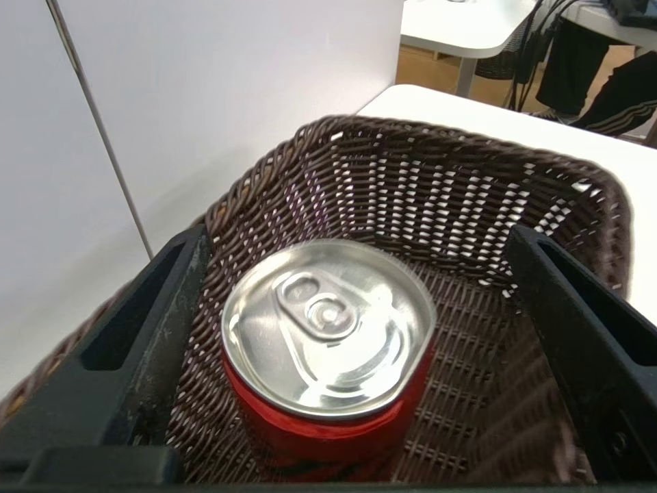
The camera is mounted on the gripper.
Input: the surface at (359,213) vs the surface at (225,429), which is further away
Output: surface at (359,213)
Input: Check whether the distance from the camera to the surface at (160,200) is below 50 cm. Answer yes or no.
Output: Yes
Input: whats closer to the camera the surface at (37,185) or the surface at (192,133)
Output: surface at (37,185)
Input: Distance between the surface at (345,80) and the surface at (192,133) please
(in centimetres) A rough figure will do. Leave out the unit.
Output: 24
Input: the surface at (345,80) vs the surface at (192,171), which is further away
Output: surface at (345,80)
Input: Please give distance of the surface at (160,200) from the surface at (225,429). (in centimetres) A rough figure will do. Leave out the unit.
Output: 17
